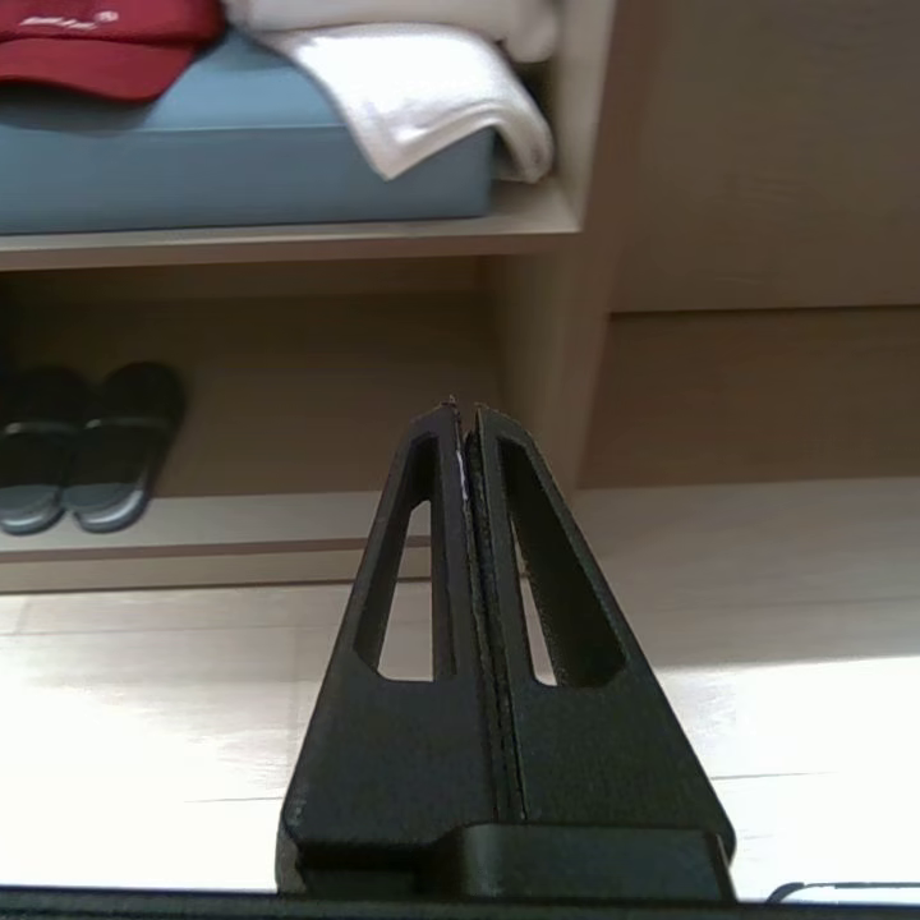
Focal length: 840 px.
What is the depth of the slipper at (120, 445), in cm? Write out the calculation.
Real size ≈ 10.3 cm
Opposite edges: (83, 431), (163, 462)
Size in pixels = √((163 − 83)² + (462 − 431)²) = 86 px
Depth = focal length × real size ÷ size in pixels = 840 × 10.3 ÷ 86 = 100.6 cm
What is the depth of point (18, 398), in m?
1.025
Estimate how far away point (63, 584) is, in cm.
93.2
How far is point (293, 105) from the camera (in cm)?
64.1
